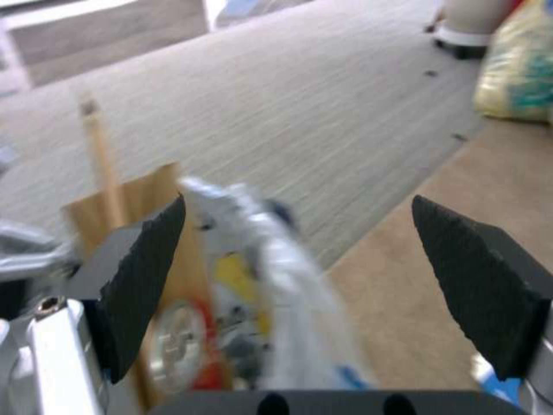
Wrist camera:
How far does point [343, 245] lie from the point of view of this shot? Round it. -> 73 centimetres
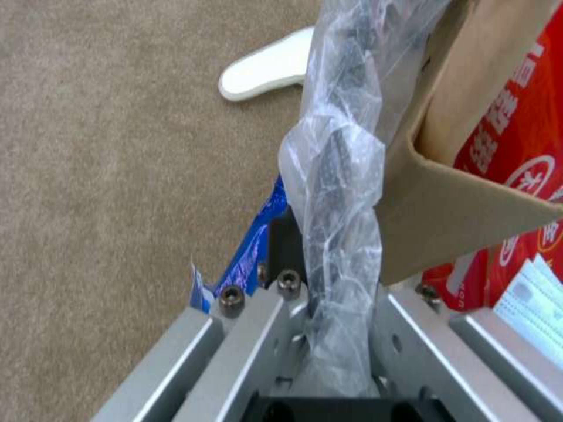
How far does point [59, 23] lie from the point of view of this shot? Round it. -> 51 centimetres
